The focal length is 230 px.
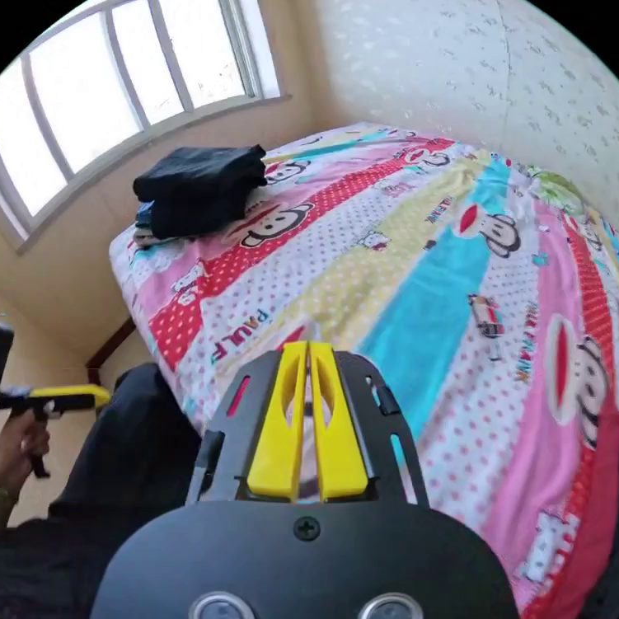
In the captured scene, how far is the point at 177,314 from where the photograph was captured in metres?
0.40

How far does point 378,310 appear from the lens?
0.35 metres

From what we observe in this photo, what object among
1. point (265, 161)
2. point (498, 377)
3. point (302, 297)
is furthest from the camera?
point (265, 161)

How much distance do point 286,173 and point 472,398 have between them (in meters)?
0.94

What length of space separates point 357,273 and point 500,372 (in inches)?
11.35

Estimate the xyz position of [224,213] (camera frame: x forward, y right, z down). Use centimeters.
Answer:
(59.5, -23.1, -27.3)

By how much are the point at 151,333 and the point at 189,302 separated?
0.10 m

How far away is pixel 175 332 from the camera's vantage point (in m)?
0.37

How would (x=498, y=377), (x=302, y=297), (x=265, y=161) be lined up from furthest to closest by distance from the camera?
(x=265, y=161), (x=302, y=297), (x=498, y=377)

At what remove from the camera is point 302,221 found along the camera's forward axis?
22.26 inches

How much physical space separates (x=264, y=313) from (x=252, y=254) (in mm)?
186

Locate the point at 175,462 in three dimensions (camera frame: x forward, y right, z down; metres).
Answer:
(0.273, -0.216, 0.234)

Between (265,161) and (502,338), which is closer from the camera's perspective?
(502,338)

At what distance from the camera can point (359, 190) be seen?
648 millimetres

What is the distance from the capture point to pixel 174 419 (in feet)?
1.05

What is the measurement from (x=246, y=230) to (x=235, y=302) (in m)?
0.29

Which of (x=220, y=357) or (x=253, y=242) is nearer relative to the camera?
(x=220, y=357)

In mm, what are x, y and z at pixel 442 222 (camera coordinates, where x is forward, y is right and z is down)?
(509, 327, -227)

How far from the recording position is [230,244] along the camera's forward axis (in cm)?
55.1

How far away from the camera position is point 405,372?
28.2cm

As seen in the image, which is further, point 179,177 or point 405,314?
point 179,177

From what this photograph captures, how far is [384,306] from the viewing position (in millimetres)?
358

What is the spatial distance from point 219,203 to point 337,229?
32.7 centimetres
